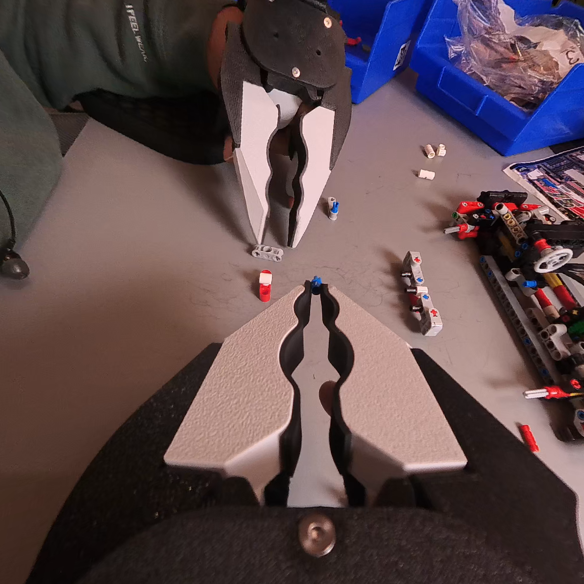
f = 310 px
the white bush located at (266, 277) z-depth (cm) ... 22.1
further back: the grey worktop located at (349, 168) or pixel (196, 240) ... grey worktop located at (349, 168)
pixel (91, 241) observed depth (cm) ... 24.7
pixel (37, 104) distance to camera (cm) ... 27.1
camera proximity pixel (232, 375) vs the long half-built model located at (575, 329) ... pixel (232, 375)
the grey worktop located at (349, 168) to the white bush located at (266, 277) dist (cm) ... 18.7
